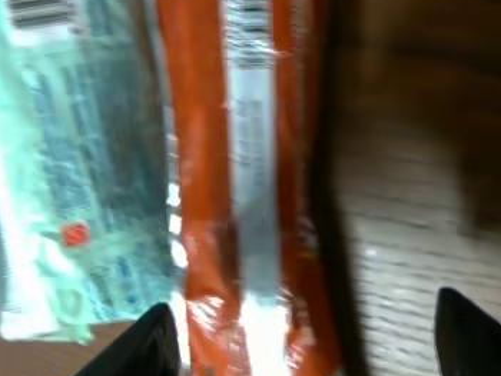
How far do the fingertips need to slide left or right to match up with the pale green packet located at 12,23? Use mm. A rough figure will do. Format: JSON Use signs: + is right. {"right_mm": -60}
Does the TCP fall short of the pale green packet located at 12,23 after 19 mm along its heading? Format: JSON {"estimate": true}
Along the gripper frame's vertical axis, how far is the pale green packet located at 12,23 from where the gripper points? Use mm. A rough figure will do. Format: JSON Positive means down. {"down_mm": -58}
